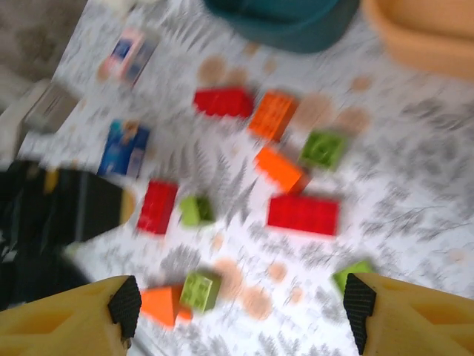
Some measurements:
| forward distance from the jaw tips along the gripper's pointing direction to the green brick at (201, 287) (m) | 0.149 |
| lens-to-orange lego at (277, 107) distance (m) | 0.292 |
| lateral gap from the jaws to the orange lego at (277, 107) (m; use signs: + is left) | -0.039 |
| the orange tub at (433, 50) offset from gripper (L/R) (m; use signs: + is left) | -0.135 |
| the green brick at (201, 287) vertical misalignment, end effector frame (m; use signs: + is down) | 0.153 |
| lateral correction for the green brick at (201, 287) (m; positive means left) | 0.038 |
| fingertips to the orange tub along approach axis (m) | 0.147 |
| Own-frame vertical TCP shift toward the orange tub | up |
